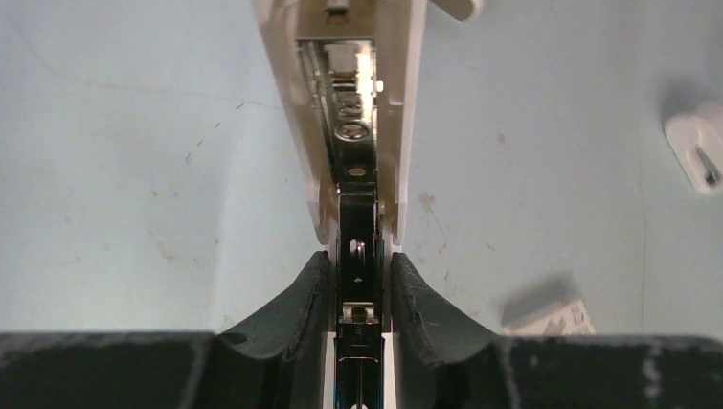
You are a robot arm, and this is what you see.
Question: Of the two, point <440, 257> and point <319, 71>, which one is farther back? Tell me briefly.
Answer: I'd go with point <440, 257>.

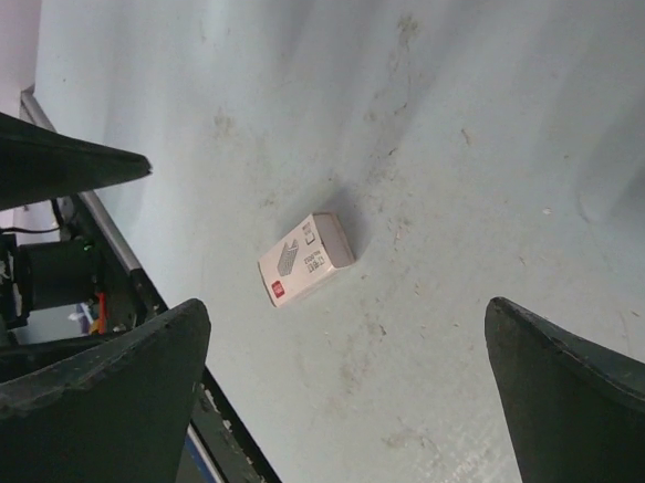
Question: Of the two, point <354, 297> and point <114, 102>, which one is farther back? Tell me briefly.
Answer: I'd go with point <114, 102>.

